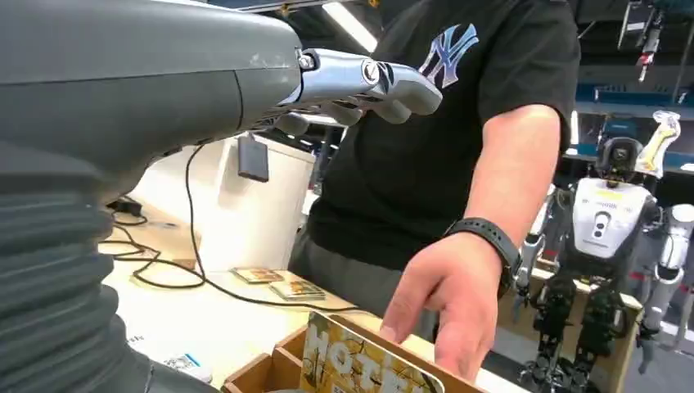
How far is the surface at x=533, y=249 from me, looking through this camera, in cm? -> 189.8 cm
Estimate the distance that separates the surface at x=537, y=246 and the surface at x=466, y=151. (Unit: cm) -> 156.2 cm
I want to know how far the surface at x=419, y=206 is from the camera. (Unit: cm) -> 64.2 cm
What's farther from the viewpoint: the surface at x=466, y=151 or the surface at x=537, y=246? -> the surface at x=537, y=246
